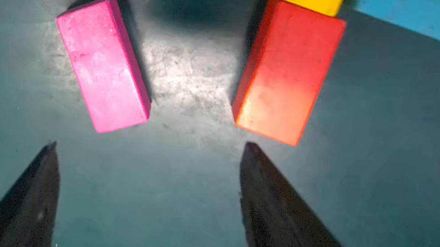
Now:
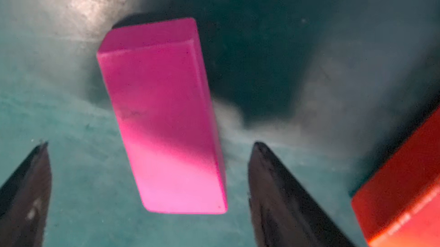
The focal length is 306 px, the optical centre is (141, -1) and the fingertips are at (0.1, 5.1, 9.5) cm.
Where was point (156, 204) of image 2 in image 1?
[104, 124]
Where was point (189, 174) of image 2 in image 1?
[122, 95]
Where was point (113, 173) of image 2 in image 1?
[75, 117]
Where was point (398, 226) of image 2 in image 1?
[247, 106]
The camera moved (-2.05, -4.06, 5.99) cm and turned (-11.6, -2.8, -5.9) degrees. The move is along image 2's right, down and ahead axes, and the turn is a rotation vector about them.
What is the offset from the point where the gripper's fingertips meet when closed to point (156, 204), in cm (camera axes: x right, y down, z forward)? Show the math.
In image 1: (104, 124)
Lens distortion: small
With the camera's turn undone = (104, 124) rotated by (11.6, 2.8, 5.9) degrees = (112, 53)
Shift in y = 53 - 204 = -151 px
Pixels from centre = 53 - (-1) = 54 px
Depth = (focal length * move down - pixels from centre * move ahead) / shift = (306 * (-4.06) - 54 * 5.99) / (-151) = (-1242.36 - 323.46) / (-151) = -1565.82 / (-151) = 10.4 cm
Right of the camera: about 0.5 cm
Down from the camera: about 6.6 cm
Offset = (right, down, depth) - fingertips = (0.5, 6.6, 10.4) - (0.1, 5.1, 9.5) = (0.4, 1.5, 0.9) cm
Between the fingers? maybe
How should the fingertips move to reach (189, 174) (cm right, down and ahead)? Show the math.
In image 1: (122, 95)
Lens distortion: small
With the camera's turn undone = (122, 95) rotated by (11.6, 2.8, 5.9) degrees = (131, 29)
Shift in y = 29 - 174 = -145 px
Pixels from centre = 29 - (-1) = 30 px
Depth = (focal length * move down - pixels from centre * move ahead) / shift = (306 * (-4.06) - 30 * 5.99) / (-145) = (-1242.36 - 179.7) / (-145) = -1422.06 / (-145) = 9.8 cm
Right of the camera: about 1.5 cm
Down from the camera: about 5.3 cm
Offset = (right, down, depth) - fingertips = (1.5, 5.3, 9.8) - (0.1, 5.1, 9.5) = (1.4, 0.2, 0.3) cm
Between the fingers? yes
